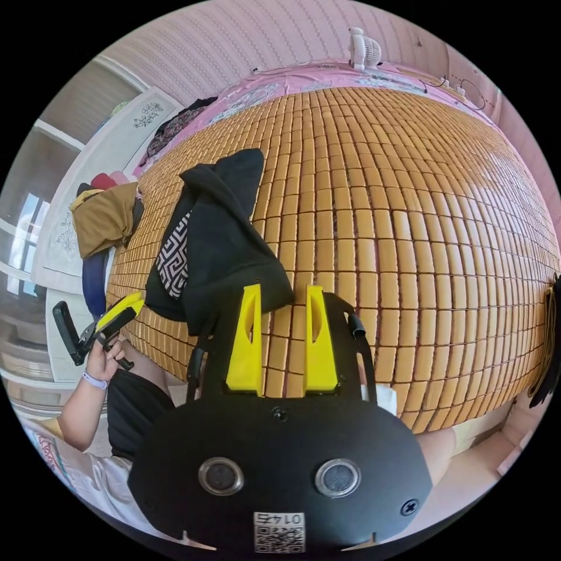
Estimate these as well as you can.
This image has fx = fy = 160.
Depth to the surface at (x=407, y=197), please.

15 cm, roughly.

How far is the surface at (x=377, y=246) from where the picture was taken?

Maybe 16 cm.

distance from camera to the surface at (x=291, y=311)?

18 cm.

